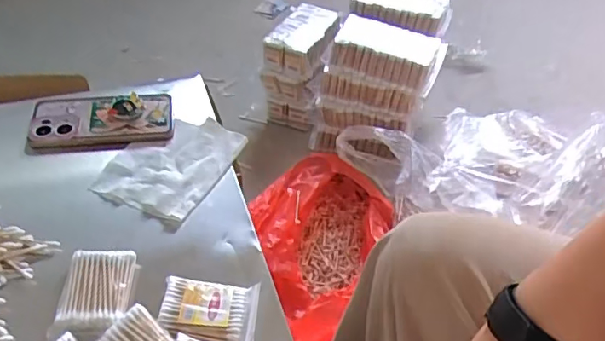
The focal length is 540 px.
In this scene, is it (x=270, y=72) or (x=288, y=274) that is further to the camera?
(x=270, y=72)

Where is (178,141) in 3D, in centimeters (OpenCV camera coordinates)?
(-14.6, -3.5, 64.0)

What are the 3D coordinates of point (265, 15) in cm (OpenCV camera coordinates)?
(-11.7, -48.8, 171.3)

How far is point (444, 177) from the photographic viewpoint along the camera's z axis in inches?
39.01

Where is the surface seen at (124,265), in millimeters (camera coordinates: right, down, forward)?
(-164, 88, 501)

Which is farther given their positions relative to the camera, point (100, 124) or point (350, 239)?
point (350, 239)

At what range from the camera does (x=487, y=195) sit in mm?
1005

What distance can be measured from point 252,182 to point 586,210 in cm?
69.8

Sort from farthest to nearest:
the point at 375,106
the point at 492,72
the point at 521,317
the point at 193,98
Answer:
1. the point at 492,72
2. the point at 375,106
3. the point at 193,98
4. the point at 521,317

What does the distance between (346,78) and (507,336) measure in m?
0.882

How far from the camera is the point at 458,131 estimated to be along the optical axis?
107.9 centimetres

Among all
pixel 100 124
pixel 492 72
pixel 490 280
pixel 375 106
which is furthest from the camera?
pixel 492 72

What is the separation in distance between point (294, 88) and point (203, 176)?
679 millimetres

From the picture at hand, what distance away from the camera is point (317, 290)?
38.96 inches

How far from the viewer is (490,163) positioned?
1073mm

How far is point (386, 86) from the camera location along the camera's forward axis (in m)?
1.100

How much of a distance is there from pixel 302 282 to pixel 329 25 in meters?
0.603

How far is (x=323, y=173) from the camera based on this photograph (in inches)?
42.14

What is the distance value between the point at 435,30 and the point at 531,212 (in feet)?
1.438

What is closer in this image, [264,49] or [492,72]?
[264,49]

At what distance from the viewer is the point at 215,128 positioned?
0.641 m

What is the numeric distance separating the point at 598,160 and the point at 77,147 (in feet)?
2.586

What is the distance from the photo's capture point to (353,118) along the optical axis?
1.177 m
